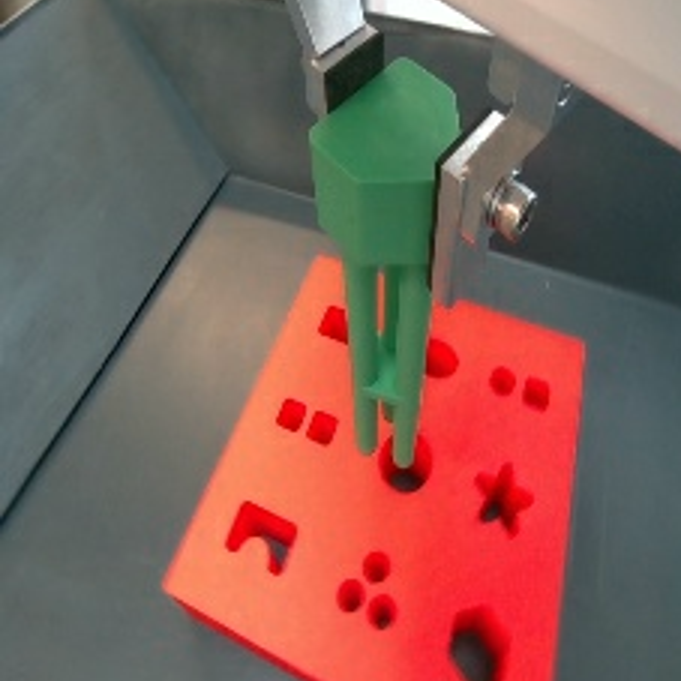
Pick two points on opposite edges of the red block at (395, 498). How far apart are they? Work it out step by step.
Real span ≈ 22.7 cm
Opposite edges: (230, 443), (565, 555)
Span in pixels = √((565 − 230)² + (555 − 443)²) = 353 px
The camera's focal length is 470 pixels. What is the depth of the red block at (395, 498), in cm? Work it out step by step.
Distance = focal length × real span ÷ span in pixels = 470 × 22.7 ÷ 353 = 30.2 cm
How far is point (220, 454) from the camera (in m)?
0.377
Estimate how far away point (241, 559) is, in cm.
29.1
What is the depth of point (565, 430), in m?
0.324
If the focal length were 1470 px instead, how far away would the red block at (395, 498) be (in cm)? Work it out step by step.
Distance = focal length × real span ÷ span in pixels = 1470 × 22.7 ÷ 353 = 94.5 cm
